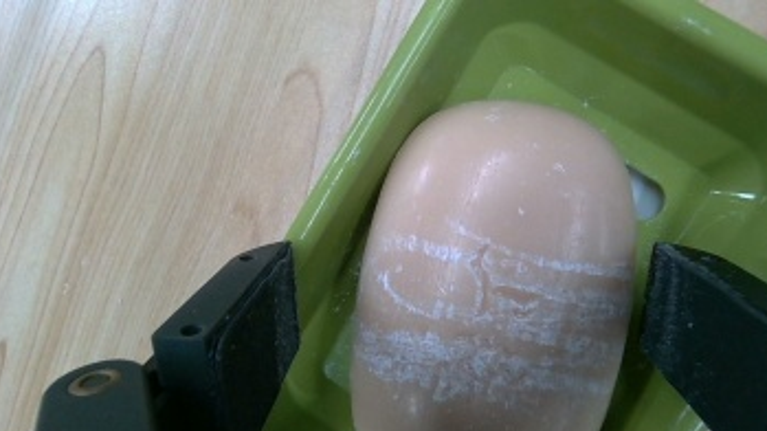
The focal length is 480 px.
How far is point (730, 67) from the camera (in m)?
0.09
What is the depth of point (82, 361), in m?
0.15
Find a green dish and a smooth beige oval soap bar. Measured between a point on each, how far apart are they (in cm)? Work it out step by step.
Green dish: at (743, 130), depth ≈ 10.3 cm
Smooth beige oval soap bar: at (495, 293), depth ≈ 8.2 cm
Gap in the image plane ≈ 6.6 cm
Depth gap = 10.3 − 8.2 = 2.1 cm
Straight-line distance = √(gap in the image plane² + depth gap²) = √(6.6² + 2.1²) = 6.9 cm
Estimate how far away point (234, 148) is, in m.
0.14
